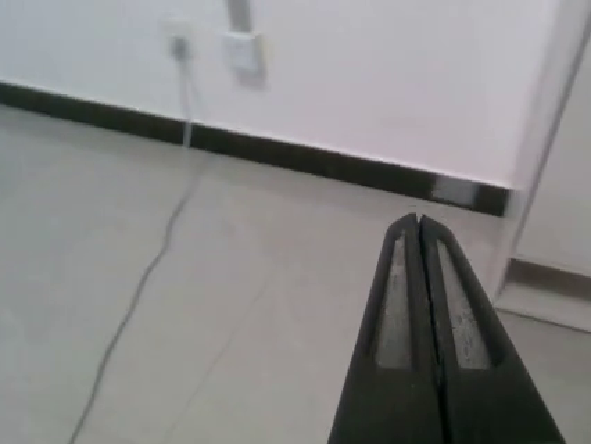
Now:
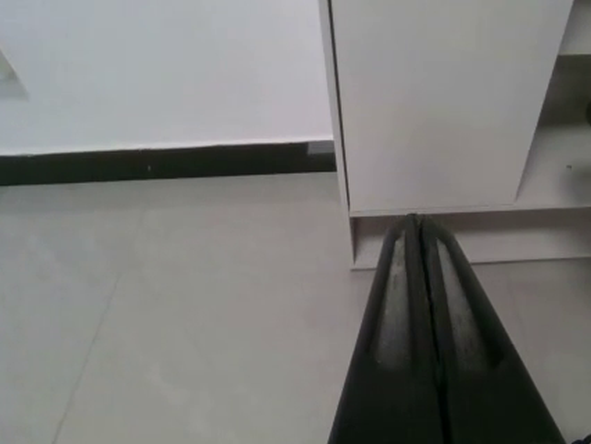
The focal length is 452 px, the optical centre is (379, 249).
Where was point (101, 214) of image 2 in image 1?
[286, 196]
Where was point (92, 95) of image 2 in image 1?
[314, 98]
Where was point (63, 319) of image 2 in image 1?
[238, 274]
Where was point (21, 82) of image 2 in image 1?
[267, 76]
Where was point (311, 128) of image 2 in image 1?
[483, 168]
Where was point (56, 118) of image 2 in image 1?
[278, 110]
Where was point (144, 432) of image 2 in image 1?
[283, 390]
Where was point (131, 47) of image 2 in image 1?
[361, 67]
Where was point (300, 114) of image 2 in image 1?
[481, 155]
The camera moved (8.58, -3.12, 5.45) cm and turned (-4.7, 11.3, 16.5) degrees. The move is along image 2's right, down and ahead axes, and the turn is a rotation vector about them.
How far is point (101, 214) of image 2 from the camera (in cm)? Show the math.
Match in image 1: (286, 196)
Lens distortion: small
Corrected for the turn = (286, 196) rotated by (4.7, -11.3, -16.5) degrees = (169, 198)
Parallax in x = 169 - 101 = 68 px
Pixels from centre = 169 - 379 = -210 px
Depth = (focal length · move right - pixels from centre · move ahead) / parallax = (452 · 8.58 - (-210) · 5.45) / 68 = (3878.16 - (-1144.5)) / 68 = 5022.66 / 68 = 73.9 cm
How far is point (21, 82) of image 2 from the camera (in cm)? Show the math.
Match in image 1: (267, 76)
Lens distortion: small
Corrected for the turn = (267, 76) rotated by (4.7, -11.3, -16.5) degrees = (104, 73)
Parallax in x = 104 - 21 = 83 px
Pixels from centre = 104 - 379 = -275 px
Depth = (focal length · move right - pixels from centre · move ahead) / parallax = (452 · 8.58 - (-275) · 5.45) / 83 = (3878.16 - (-1498.75)) / 83 = 5376.91 / 83 = 64.8 cm
